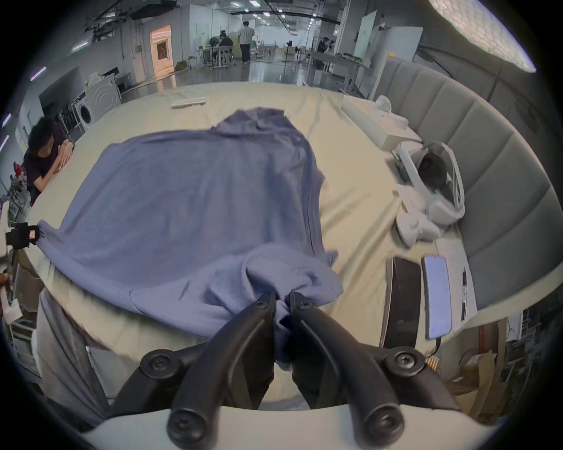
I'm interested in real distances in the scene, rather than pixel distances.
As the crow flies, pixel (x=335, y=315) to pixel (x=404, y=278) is 0.146 metres.
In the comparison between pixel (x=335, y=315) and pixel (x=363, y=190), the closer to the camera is pixel (x=335, y=315).
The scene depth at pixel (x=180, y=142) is 0.338 metres.
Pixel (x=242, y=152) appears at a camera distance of 0.332 metres.
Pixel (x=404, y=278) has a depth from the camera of 0.224 metres.
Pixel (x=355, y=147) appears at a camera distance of 0.397 metres.
